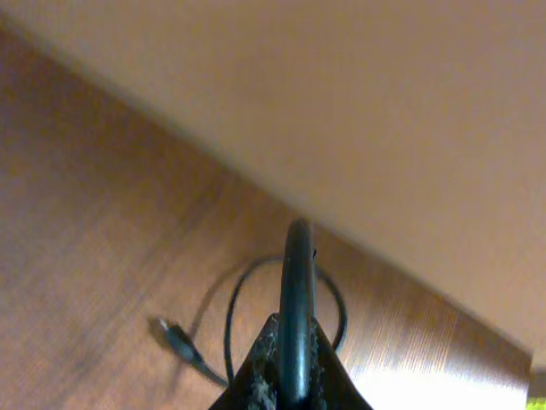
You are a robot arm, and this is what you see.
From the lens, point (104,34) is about 39.3 centimeters away.
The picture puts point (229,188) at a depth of 41.5 centimeters.
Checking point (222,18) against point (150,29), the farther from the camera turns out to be point (150,29).
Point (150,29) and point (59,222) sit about 20.2 centimeters from each other.
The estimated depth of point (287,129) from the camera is 34.6 centimeters.
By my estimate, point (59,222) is 36.6 centimeters from the camera.
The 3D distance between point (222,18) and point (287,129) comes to 10.7 centimeters.
